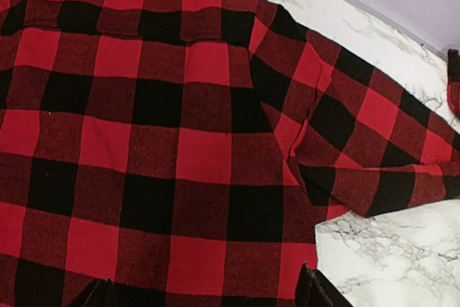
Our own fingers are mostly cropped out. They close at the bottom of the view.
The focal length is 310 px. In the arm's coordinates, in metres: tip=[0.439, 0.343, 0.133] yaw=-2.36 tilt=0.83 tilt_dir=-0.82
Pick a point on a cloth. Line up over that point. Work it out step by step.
Cloth: at (133, 122)
Where the gripper would land: (193, 274)
Error right in the image: about -0.046 m
Error up in the image: about 0.113 m
Image right, in the arm's axes = (cos(yaw), sin(yaw)) = (cos(-2.36), sin(-2.36)) = (-0.710, -0.704)
Image up, in the arm's axes = (-sin(yaw), cos(yaw)) = (0.704, -0.710)
Move = error right * image right + error up * image up = -0.046 * (-0.710, -0.704) + 0.113 * (0.704, -0.710) = (0.112, -0.048) m
New position = tip + move = (0.439, 0.343) + (0.112, -0.048) = (0.551, 0.295) m
Distance to move = sqrt(0.112^2 + (-0.048)^2) = 0.122 m
Lined up before moving (within 0.02 m)? 0.122 >= 0.02, so no
